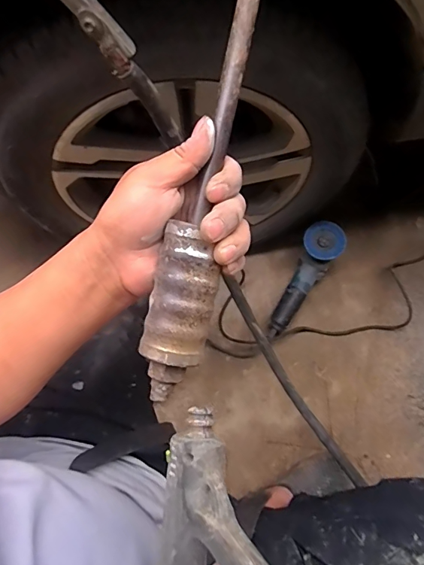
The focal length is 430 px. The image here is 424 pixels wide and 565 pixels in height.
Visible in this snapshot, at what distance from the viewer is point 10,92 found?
591 mm

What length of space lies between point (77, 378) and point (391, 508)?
42.7 centimetres

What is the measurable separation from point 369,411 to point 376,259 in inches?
15.73

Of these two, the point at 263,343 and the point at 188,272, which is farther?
the point at 263,343

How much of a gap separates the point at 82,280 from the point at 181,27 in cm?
38.1

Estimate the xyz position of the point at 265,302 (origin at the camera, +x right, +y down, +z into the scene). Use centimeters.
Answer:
(14.3, 5.2, 113.3)

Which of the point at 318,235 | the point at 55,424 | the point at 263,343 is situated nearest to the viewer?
the point at 55,424

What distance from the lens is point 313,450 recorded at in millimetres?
998

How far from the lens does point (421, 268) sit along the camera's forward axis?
1.140m

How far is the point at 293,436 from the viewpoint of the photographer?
999 millimetres

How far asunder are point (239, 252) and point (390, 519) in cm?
41.8

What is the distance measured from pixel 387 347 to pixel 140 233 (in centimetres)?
94.6

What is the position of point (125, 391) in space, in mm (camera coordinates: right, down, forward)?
(-116, 147, 584)

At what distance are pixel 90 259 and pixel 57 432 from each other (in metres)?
0.286

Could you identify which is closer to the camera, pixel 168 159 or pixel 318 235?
pixel 168 159

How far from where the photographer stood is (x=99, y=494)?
0.398 m

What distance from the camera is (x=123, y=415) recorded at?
1.896ft

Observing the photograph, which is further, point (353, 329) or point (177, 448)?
point (353, 329)

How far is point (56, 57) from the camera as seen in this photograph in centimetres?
54.9

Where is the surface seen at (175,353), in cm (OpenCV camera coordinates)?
(-2.6, 5.1, 30.9)

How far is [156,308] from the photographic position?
1.028 ft

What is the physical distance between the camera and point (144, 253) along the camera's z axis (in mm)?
324

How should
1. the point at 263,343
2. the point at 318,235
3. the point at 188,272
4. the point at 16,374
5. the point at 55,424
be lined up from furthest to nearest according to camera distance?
1. the point at 318,235
2. the point at 263,343
3. the point at 55,424
4. the point at 16,374
5. the point at 188,272
